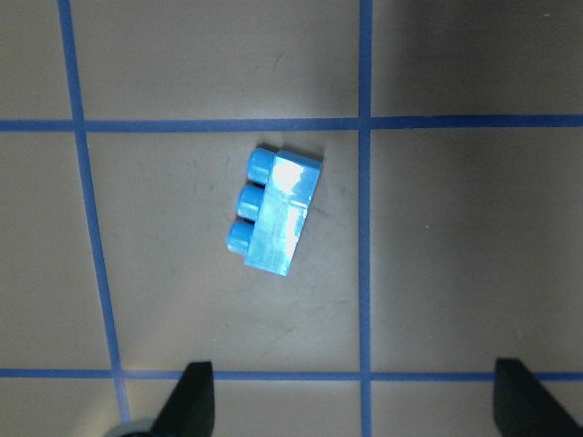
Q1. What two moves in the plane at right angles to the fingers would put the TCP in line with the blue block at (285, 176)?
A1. left 42 mm, up 53 mm

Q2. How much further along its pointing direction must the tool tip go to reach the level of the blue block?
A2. around 210 mm

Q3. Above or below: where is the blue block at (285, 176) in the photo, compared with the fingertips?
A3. above

